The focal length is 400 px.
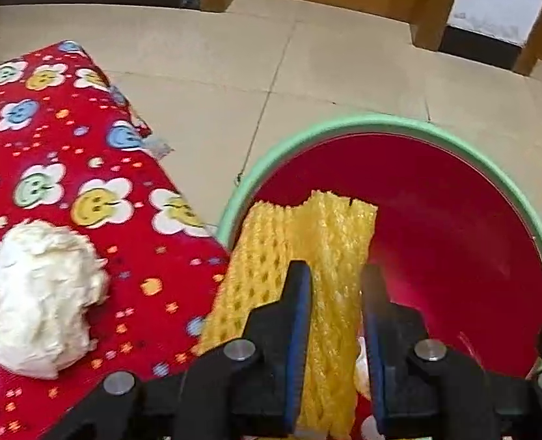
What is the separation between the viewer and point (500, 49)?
129.9 cm

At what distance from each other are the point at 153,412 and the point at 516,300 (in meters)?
0.290

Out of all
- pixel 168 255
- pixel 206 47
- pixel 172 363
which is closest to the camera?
pixel 172 363

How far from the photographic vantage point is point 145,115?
109.5 centimetres

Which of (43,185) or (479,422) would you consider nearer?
(479,422)

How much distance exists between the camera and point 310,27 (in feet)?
4.659

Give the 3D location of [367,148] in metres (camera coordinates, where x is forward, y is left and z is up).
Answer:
(0.309, -0.077, 0.057)

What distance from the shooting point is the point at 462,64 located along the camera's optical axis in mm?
1348

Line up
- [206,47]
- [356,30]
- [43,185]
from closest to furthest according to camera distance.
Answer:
1. [43,185]
2. [206,47]
3. [356,30]

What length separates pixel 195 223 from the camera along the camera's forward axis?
21.5 cm

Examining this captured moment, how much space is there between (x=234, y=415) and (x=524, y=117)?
148.2 centimetres

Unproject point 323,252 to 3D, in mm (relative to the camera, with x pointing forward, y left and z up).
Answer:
(135, -18, -11)

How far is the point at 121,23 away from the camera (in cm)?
139.4

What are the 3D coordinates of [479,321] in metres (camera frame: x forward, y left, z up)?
(0.324, -0.186, -0.099)

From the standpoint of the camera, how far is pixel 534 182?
0.997 metres

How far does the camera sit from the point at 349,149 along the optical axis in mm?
307

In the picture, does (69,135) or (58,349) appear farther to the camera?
(69,135)

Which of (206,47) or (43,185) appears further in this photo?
(206,47)

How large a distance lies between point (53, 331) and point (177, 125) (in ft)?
3.282

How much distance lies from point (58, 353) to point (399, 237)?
1.093ft

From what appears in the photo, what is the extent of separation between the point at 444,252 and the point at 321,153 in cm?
16.7

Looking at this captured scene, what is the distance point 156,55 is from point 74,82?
111.9cm

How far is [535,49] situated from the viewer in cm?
125.0
